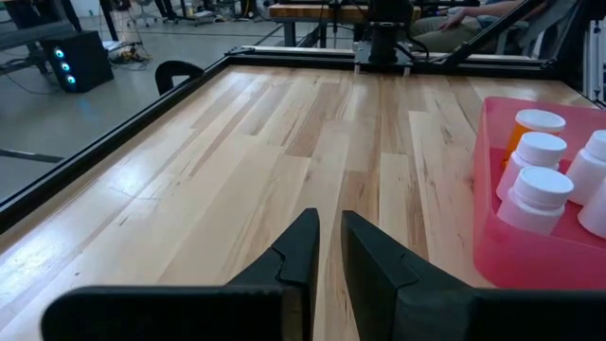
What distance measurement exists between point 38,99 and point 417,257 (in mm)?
3807

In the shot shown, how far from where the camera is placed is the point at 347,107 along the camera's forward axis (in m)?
0.53

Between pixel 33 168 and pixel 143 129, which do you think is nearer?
pixel 143 129

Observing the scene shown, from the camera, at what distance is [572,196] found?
0.32 m

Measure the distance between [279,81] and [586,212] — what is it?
1.748 ft

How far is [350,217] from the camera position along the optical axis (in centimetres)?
10.0

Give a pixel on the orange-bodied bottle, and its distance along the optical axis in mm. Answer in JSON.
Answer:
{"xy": [542, 119], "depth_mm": 331}

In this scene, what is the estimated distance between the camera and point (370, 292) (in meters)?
0.07

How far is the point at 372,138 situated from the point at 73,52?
3.45m

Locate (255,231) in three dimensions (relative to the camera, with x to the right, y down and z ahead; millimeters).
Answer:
(-48, 56, 298)

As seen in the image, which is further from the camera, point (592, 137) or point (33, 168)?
point (33, 168)

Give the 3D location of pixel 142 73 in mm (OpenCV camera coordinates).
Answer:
(-1823, -1125, 3414)

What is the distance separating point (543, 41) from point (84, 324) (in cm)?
249.1

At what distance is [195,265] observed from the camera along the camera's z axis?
0.27 meters

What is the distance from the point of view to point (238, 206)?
1.073 feet

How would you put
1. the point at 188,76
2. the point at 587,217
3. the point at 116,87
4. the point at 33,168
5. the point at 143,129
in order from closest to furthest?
the point at 587,217 < the point at 143,129 < the point at 188,76 < the point at 33,168 < the point at 116,87

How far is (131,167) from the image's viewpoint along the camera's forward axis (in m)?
0.39

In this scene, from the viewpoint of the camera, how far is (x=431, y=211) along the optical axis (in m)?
0.32
